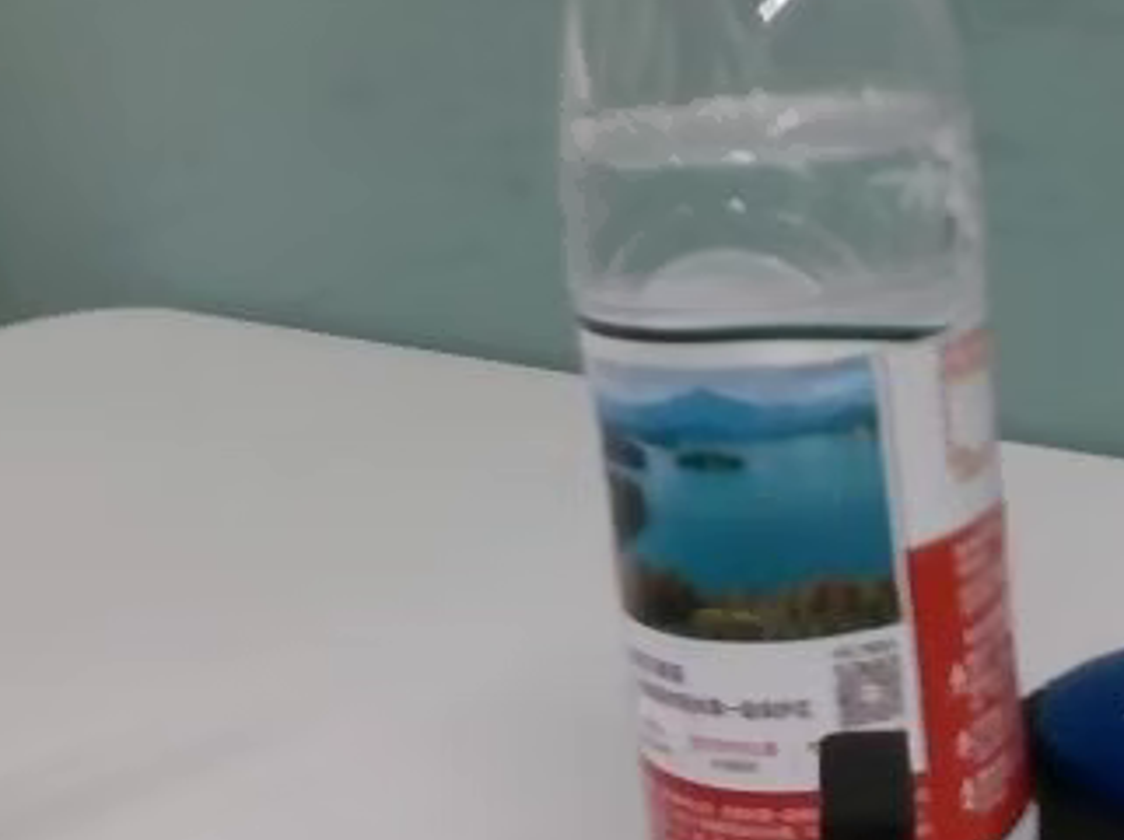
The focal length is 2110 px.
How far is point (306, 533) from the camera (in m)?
0.649
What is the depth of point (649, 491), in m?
0.311
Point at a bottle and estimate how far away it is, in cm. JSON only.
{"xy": [765, 127], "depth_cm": 29.5}
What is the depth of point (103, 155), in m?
1.020
